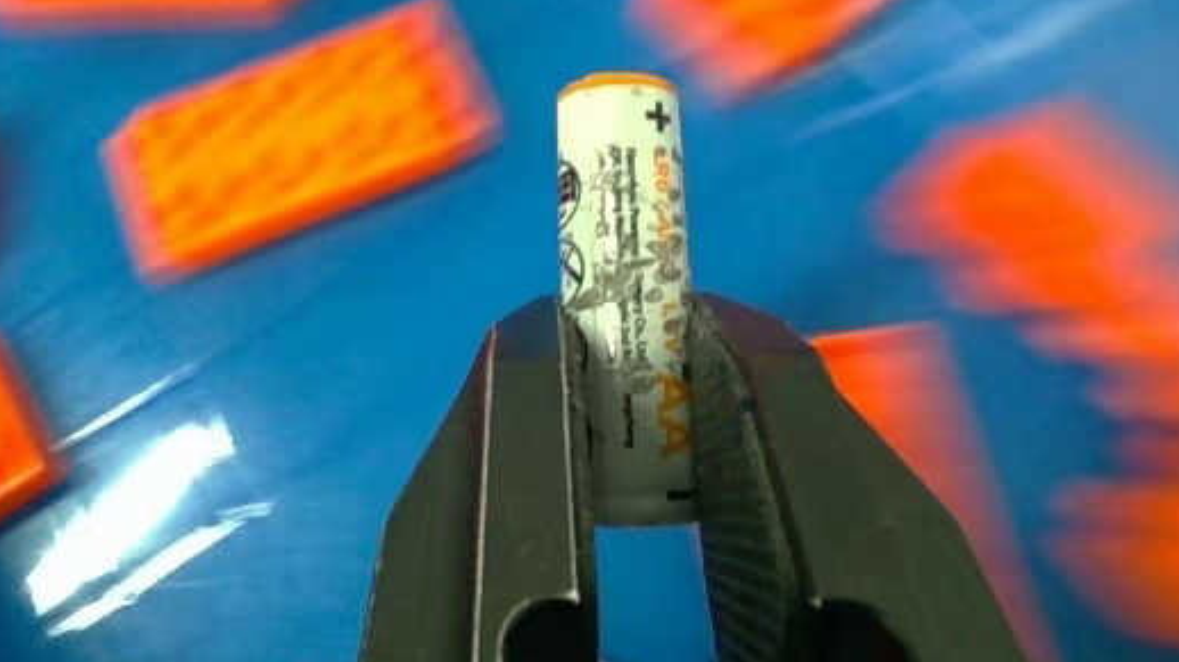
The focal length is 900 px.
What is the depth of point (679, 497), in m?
0.088
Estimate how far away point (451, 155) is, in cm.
17.1
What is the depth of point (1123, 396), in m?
0.141
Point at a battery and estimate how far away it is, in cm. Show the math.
Pixel: (622, 185)
Edge pixels: (618, 73), (631, 523)
Apparent size = sqrt((631 - 618)^2 + (523 - 73)^2) = 450 px
True size: about 4.9 cm
Depth = focal length * true size / apparent size = 900 * 4.9 / 450 = 9.8 cm
